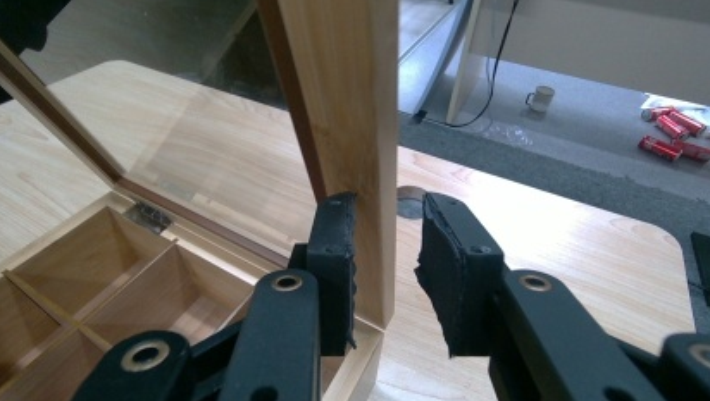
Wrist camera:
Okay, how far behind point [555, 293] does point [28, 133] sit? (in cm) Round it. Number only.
39
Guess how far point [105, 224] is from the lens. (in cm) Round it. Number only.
28
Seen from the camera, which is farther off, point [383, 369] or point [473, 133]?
point [473, 133]
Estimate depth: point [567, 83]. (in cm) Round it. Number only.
202
